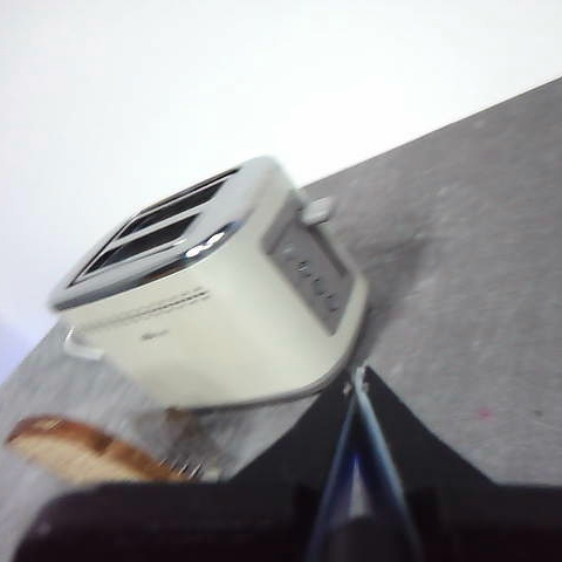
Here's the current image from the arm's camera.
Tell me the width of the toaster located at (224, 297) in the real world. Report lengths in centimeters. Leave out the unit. 24
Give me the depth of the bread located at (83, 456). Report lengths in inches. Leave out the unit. 15
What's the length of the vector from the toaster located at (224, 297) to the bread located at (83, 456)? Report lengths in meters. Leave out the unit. 0.15
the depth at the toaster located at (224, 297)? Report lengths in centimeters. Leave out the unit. 40
